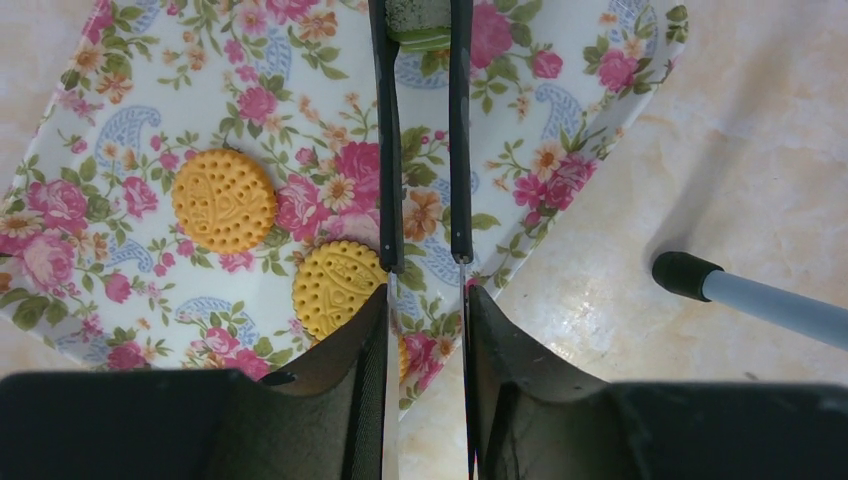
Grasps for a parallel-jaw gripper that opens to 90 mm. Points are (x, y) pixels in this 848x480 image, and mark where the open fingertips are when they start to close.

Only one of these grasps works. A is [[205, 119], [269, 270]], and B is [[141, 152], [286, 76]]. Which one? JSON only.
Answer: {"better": "A", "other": "misses"}

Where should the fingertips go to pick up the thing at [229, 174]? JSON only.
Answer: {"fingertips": [[204, 126], [256, 268]]}

